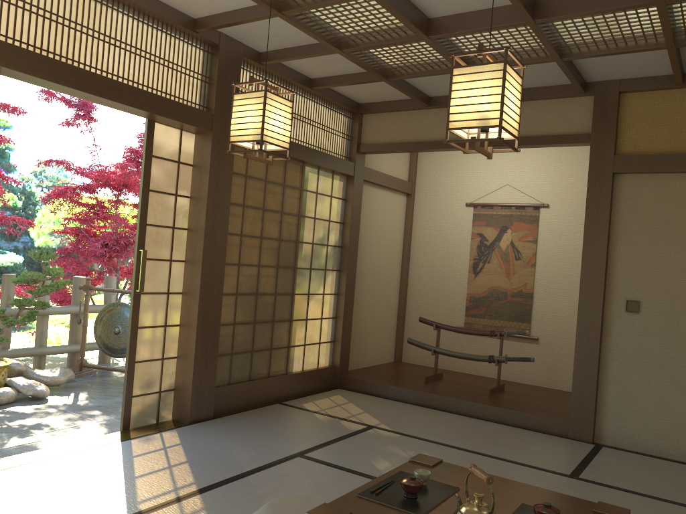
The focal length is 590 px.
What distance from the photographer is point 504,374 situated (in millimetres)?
6706

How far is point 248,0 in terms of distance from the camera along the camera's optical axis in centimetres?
393

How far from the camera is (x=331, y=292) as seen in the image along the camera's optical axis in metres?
6.17

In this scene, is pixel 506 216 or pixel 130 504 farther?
pixel 506 216

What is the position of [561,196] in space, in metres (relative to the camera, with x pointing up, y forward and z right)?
(0.66, 6.46, 2.38)

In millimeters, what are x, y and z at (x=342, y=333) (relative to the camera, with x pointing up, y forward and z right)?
(-804, 6225, -4)

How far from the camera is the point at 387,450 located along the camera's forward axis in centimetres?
422

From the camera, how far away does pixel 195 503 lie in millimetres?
3084

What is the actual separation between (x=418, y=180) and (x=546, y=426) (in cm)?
345

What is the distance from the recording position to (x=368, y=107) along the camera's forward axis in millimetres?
6180

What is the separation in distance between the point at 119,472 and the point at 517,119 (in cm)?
287

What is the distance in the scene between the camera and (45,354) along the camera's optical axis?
20.8 feet

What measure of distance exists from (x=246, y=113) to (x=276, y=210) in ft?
8.09

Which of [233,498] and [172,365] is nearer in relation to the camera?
[233,498]

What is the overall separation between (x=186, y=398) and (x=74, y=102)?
5238 millimetres

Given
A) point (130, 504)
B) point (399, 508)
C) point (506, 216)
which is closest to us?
point (399, 508)

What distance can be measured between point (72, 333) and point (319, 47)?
172 inches

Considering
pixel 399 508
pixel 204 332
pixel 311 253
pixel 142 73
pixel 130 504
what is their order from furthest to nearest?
pixel 311 253
pixel 204 332
pixel 142 73
pixel 130 504
pixel 399 508

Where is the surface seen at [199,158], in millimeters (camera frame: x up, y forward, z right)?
(762, 4580, -1108)

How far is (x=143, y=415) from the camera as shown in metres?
4.39

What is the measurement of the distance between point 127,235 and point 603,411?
6193 mm

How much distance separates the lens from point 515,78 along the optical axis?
7.59 feet

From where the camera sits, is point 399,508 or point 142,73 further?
point 142,73
